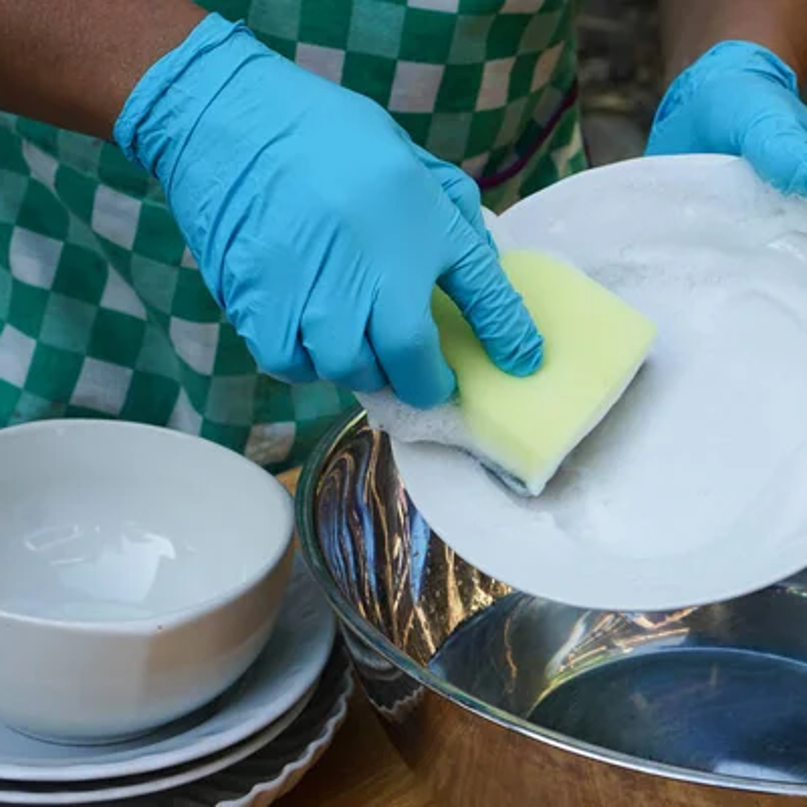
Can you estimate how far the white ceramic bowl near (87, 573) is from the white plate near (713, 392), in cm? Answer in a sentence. Between the white plate near (713, 392) and the white ceramic bowl near (87, 573), the distance is 26.6 cm.
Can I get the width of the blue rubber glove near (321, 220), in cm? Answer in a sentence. The width of the blue rubber glove near (321, 220) is 9.5 cm.
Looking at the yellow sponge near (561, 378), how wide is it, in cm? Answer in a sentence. A grasp on the yellow sponge near (561, 378) requires a jaw opening of about 7.8 cm.
